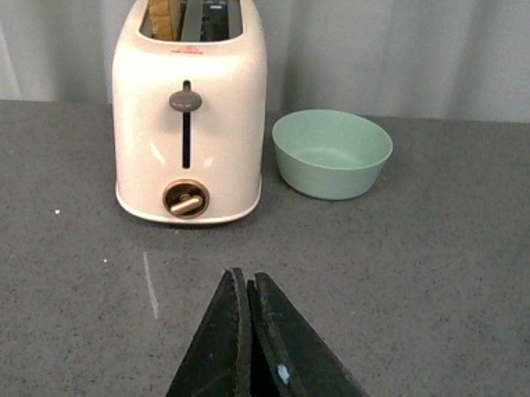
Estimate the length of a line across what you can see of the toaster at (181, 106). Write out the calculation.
True size ≈ 12.2 cm
Edges: (114, 106), (264, 106)
Size in the image = 264 - 114 = 150 px
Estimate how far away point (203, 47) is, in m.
0.439
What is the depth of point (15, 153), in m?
0.625
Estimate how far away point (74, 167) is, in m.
0.599
